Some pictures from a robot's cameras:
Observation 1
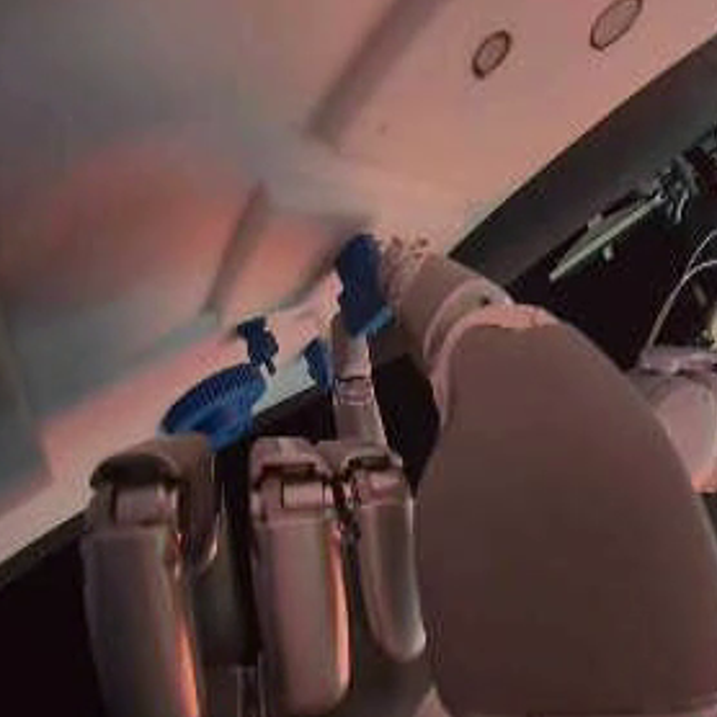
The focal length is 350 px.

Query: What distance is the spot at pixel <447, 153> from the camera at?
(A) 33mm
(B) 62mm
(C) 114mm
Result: C
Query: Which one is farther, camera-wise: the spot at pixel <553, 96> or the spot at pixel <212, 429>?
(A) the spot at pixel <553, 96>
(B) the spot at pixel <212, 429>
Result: B
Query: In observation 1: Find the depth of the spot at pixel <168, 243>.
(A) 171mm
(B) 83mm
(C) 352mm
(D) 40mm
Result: B
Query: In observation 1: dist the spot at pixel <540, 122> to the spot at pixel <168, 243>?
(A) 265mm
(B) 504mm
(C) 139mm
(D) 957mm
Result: C
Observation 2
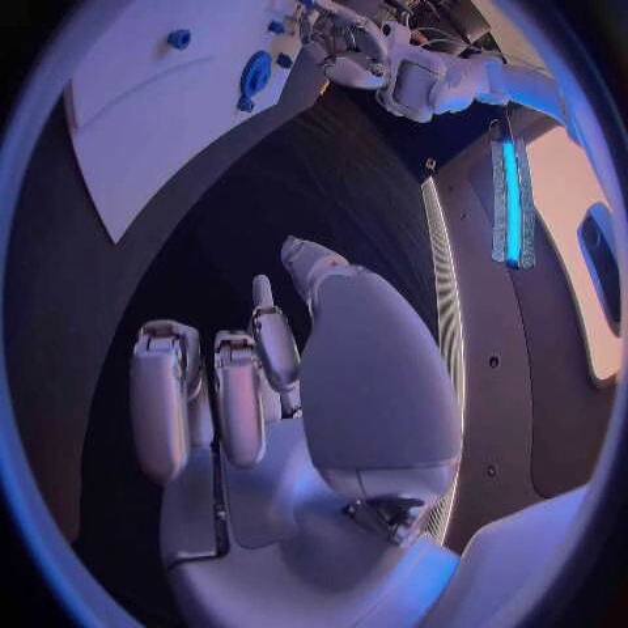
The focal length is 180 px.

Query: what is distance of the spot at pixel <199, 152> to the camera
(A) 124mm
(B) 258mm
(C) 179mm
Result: C
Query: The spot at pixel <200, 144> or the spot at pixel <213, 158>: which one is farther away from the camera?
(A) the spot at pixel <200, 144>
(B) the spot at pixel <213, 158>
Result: B
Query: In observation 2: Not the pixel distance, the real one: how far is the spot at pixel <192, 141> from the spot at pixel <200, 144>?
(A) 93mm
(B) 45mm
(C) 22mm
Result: C
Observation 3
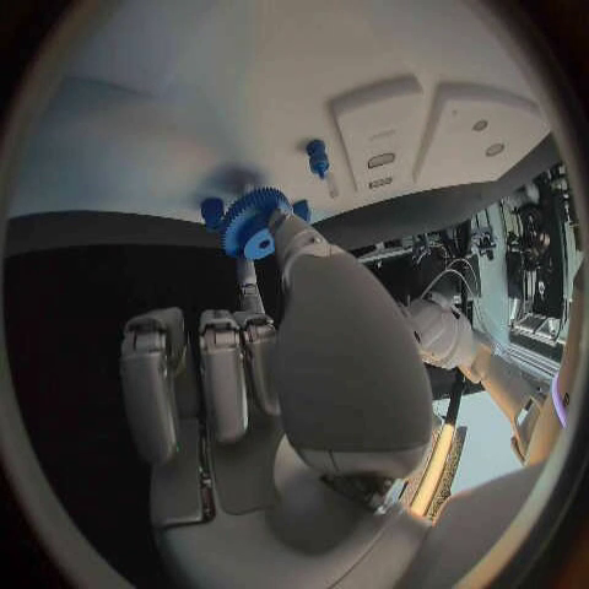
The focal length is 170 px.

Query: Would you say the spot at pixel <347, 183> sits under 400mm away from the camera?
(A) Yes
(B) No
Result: A
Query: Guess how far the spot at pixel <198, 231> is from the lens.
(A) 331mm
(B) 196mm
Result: B
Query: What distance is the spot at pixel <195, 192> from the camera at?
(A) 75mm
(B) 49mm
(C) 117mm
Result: C
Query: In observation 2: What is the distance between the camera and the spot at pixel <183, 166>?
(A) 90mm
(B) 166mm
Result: B
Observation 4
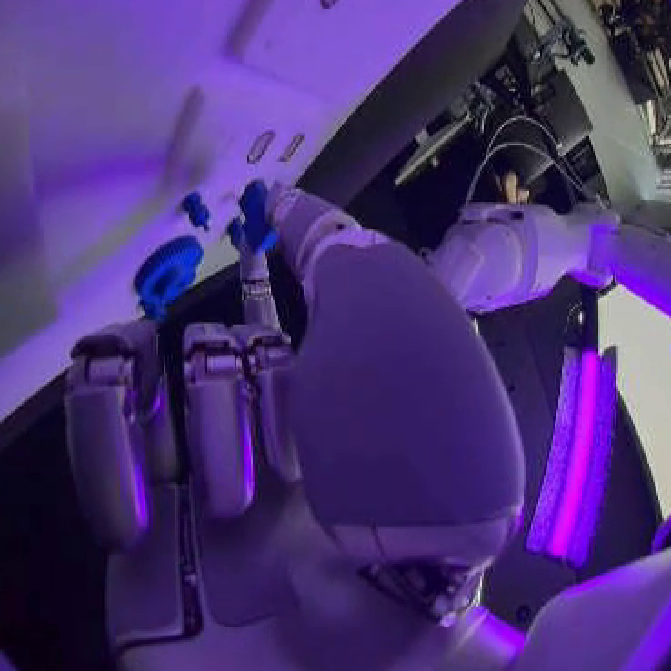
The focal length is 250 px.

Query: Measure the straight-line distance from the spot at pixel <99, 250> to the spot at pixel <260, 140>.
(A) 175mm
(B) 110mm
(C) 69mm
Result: B
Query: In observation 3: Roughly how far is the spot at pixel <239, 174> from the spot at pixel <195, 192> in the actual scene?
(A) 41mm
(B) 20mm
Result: A
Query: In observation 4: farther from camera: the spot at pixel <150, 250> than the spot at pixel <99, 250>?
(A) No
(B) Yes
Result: B
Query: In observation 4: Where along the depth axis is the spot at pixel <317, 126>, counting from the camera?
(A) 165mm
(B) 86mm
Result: A
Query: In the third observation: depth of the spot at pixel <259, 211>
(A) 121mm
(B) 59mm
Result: A
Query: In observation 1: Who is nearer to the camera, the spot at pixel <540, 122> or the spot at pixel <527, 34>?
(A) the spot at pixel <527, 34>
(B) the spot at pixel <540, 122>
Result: A
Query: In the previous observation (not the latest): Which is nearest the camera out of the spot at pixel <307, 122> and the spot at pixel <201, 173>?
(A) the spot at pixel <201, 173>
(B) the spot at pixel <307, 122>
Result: B
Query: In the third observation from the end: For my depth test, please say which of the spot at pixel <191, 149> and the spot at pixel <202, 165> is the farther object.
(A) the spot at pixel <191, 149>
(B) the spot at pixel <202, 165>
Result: B
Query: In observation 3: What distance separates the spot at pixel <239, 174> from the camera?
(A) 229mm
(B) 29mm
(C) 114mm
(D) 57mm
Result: C
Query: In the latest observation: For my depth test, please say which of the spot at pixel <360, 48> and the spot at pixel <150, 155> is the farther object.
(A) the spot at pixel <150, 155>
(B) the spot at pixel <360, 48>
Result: B
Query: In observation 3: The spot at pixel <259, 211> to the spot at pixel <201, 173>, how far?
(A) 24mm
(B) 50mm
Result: B
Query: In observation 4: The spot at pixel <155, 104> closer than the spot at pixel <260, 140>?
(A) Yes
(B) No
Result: A
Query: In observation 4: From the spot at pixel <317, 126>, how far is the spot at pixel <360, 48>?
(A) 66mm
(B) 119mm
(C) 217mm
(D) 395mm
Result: A
